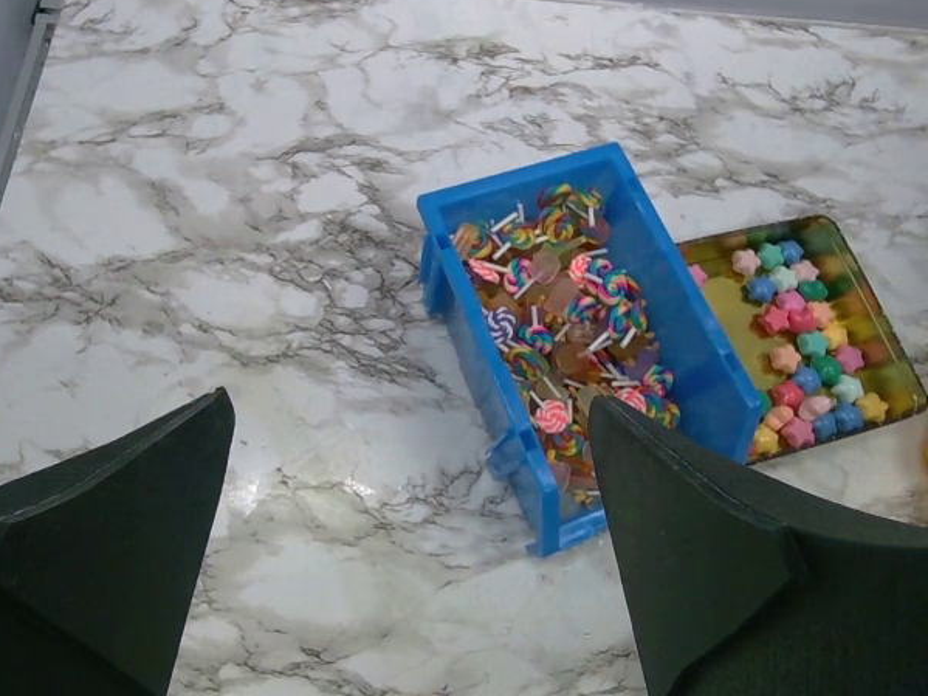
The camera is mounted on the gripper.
From where the picture was taken, the blue bin @ [716, 397] is about 39.1 cm away.
To reach the blue bin @ [716, 397], the hand has to go right.
